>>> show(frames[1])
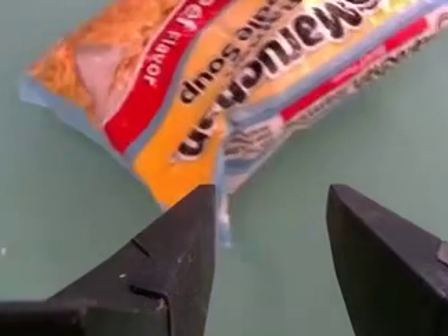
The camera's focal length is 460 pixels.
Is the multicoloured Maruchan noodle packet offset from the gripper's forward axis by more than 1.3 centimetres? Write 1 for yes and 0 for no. 1
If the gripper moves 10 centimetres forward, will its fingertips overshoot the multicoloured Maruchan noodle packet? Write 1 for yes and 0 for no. 1
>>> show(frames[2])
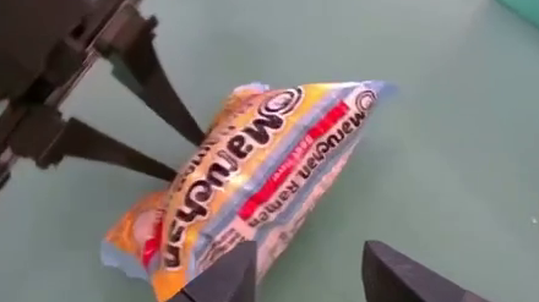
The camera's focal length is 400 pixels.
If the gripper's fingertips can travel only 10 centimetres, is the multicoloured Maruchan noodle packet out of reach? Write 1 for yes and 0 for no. 0
